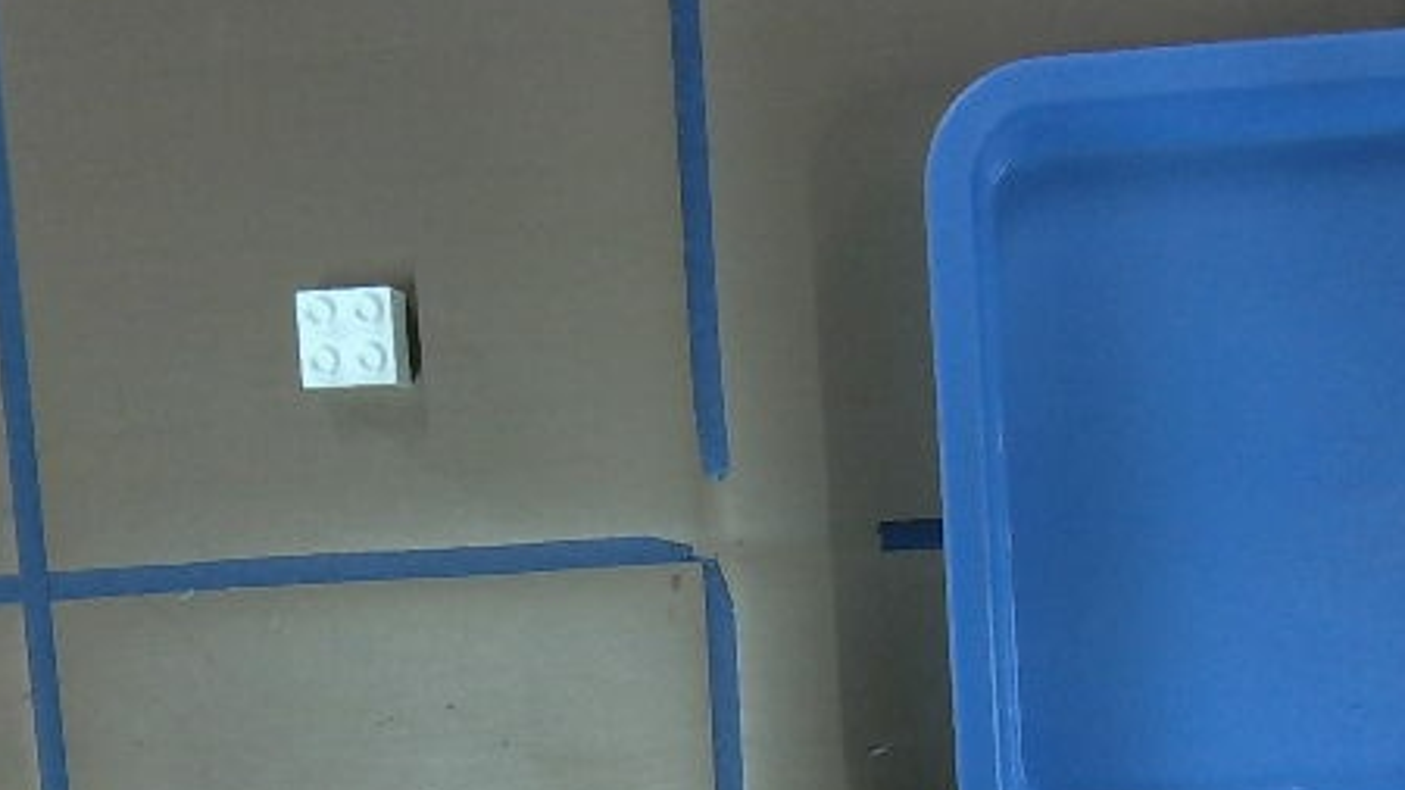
(1) With the gripper opened to 2 centimetres, will the small white block fit between the fingers?
A) Yes
B) No
Solution: B) No
(2) Estimate the true distance between the small white block at [354, 341] and the large shallow blue plastic tray at [1325, 329].
A) 32.1 centimetres
B) 95.4 centimetres
C) 55.3 centimetres
Solution: A) 32.1 centimetres
